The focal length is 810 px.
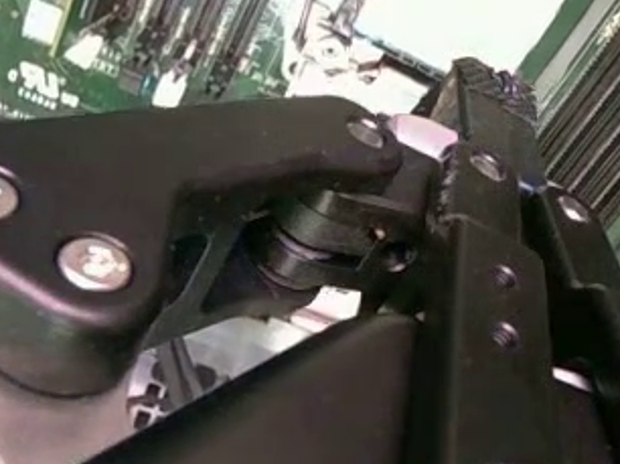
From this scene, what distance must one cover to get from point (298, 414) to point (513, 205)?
56 mm

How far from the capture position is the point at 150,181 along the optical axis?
8.4 cm

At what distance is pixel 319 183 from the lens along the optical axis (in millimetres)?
103

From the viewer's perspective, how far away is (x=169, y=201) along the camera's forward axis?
0.272ft

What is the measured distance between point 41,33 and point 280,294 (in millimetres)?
156

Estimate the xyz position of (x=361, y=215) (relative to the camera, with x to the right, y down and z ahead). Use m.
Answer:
(0.007, -0.002, 0.108)

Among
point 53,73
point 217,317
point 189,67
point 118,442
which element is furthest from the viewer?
point 53,73

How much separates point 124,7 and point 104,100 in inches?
1.40

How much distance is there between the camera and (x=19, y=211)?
73 millimetres

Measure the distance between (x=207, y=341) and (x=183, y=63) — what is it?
0.445 ft

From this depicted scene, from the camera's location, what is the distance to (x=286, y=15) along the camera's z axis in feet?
0.714

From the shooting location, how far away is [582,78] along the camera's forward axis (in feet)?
0.712

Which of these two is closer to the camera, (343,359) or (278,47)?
(343,359)

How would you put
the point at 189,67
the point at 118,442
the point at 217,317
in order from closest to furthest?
the point at 118,442 < the point at 217,317 < the point at 189,67

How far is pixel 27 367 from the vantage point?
70 millimetres

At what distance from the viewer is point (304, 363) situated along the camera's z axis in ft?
0.254

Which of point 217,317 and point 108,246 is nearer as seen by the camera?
point 108,246

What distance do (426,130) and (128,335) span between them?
0.251 feet

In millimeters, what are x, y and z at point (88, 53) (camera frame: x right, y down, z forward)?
(-56, -46, 211)

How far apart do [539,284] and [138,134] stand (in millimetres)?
49

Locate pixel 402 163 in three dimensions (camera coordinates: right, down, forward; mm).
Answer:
(13, -10, 114)

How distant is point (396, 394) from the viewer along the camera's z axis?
0.078 meters
